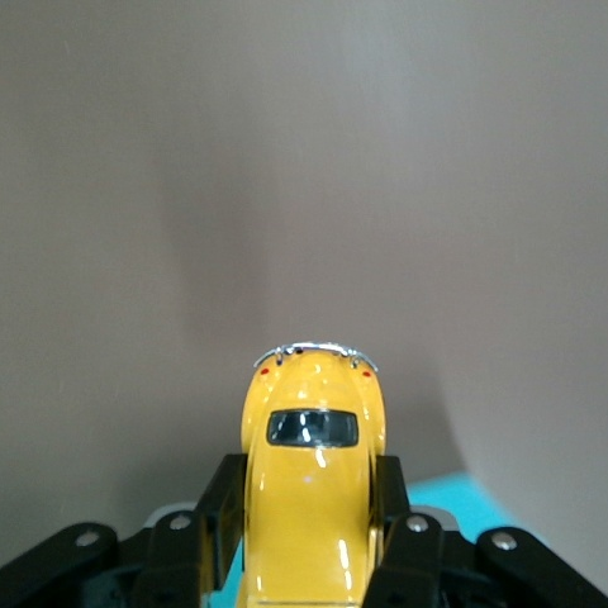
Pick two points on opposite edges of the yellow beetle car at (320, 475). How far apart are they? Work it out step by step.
Actual size ≈ 3.9 cm
Edges: (246, 474), (374, 477)
Size in pixels = sqrt((374 - 246)^2 + (477 - 474)^2) = 128 px
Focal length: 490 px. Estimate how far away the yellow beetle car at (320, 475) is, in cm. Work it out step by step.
Depth = focal length * actual size / size in pixels = 490 * 3.9 / 128 = 14.9 cm
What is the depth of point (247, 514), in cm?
14.7
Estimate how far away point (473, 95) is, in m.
0.319
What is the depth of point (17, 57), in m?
0.303
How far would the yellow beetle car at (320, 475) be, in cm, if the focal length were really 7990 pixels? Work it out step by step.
Depth = focal length * actual size / size in pixels = 7990 * 3.9 / 128 = 243.4 cm
